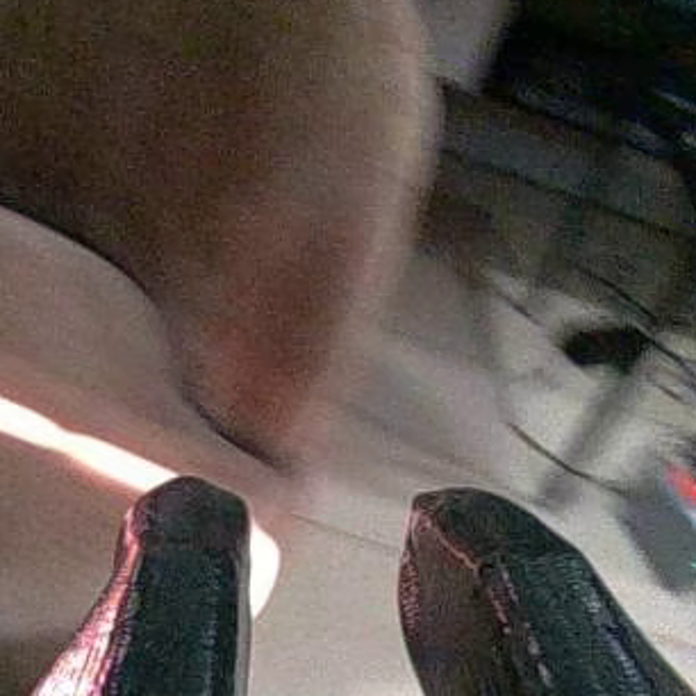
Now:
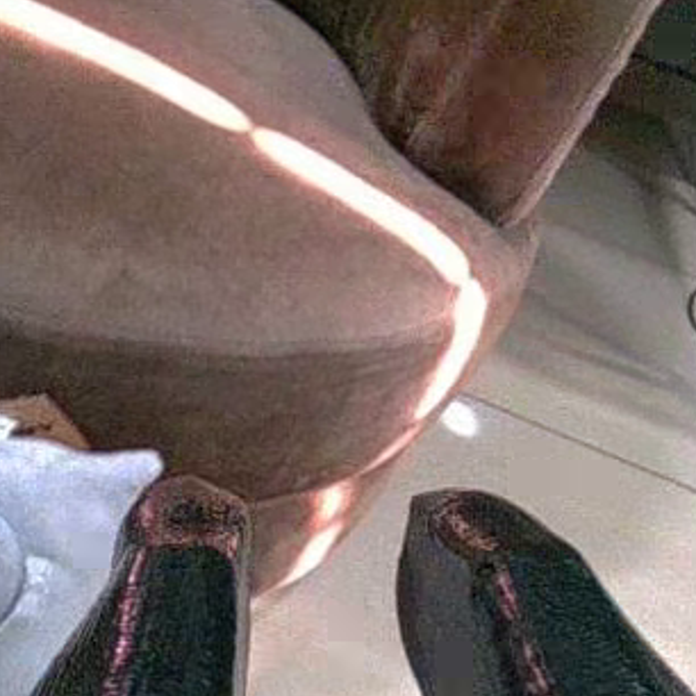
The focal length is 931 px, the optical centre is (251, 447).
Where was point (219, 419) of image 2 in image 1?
hidden
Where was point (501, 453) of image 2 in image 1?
[331, 572]
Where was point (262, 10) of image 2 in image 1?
[84, 273]
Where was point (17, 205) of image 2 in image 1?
out of view
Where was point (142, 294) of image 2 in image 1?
out of view
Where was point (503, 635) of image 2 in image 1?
on the gripper
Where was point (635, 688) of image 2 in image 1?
on the gripper
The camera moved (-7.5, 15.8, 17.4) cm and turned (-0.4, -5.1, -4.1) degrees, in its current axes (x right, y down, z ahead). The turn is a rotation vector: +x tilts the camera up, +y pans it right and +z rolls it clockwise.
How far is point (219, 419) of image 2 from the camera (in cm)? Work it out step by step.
In image 1: hidden, so can't triangulate
Estimated depth ~ 49.7 cm
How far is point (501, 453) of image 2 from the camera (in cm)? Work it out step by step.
In image 1: (331, 572)
Lens distortion: small
Corrected for the turn = (331, 572) rotated by (0.4, 5.1, 4.1) degrees = (406, 575)
Disparity in y = 575 - 453 = 122 px
Pixels from centre = 575 - 447 = 128 px
Depth = (focal length * move down - pixels from centre * move ahead) / disparity = (931 * 15.8 - 128 * 17.4) / 122 = (14709.8 - 2227.2) / 122 = 12482.6 / 122 = 102.3 cm
